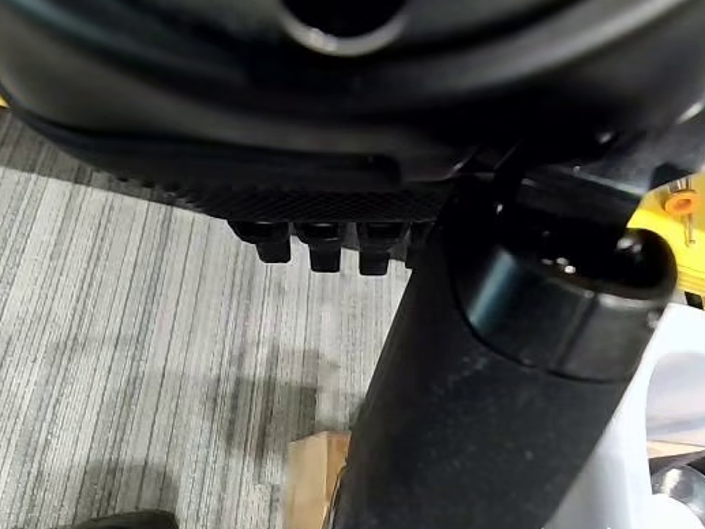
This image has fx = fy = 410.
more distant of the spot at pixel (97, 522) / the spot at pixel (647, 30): The spot at pixel (97, 522)
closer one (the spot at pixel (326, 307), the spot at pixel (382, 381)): The spot at pixel (382, 381)
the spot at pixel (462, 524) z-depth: 64 millimeters
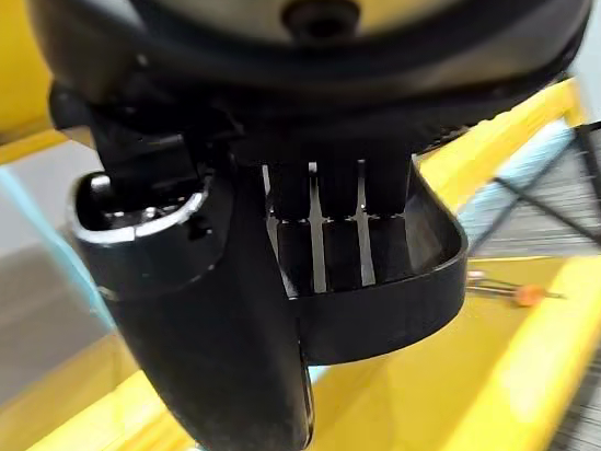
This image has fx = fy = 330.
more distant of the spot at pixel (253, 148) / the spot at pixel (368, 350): The spot at pixel (368, 350)
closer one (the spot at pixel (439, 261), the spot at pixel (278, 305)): The spot at pixel (278, 305)
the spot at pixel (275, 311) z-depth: 66 millimeters
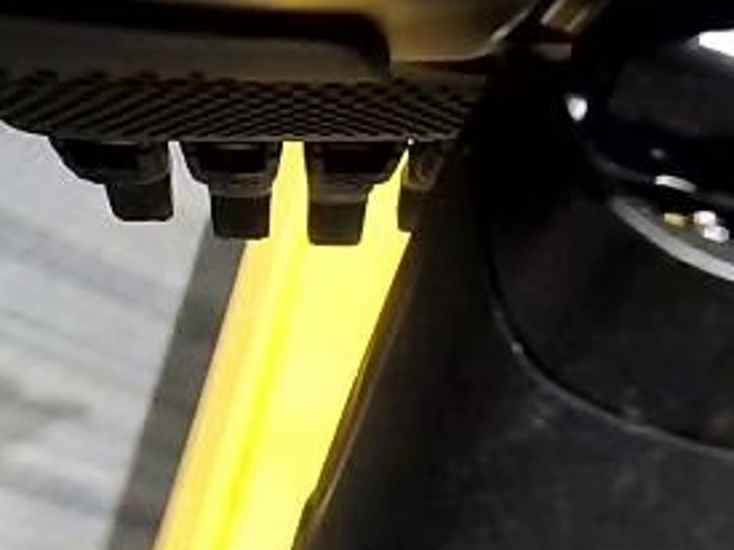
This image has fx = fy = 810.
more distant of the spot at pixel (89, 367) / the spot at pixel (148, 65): The spot at pixel (89, 367)
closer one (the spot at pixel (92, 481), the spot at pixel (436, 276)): The spot at pixel (436, 276)
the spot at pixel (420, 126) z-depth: 82 millimeters
